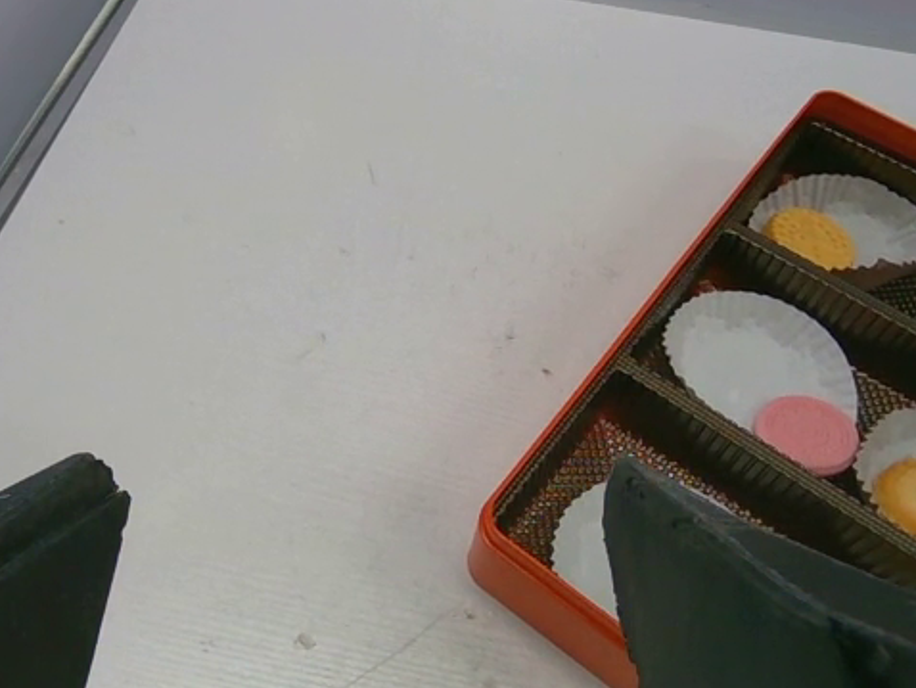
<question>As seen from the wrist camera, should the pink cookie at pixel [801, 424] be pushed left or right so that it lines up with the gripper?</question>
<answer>left</answer>
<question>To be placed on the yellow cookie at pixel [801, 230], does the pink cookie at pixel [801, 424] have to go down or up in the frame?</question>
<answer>up</answer>
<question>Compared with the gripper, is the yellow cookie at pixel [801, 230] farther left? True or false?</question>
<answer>False</answer>
